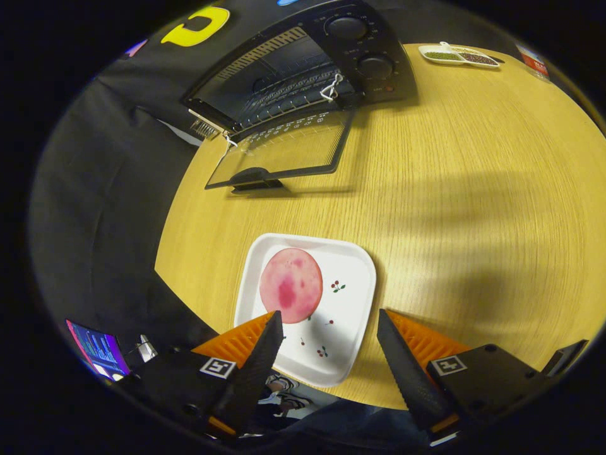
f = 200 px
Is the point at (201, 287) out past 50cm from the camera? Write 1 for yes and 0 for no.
0

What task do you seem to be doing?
Possibly putting the round pink item in the oven

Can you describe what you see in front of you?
A wooden table holds a black toaster oven with its door open and a white tray with a round pink item on it, with two gripper fingers in the foreground.

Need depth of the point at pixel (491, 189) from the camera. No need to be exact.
11cm

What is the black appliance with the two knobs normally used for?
It is normally used for toasting, baking or heating food.

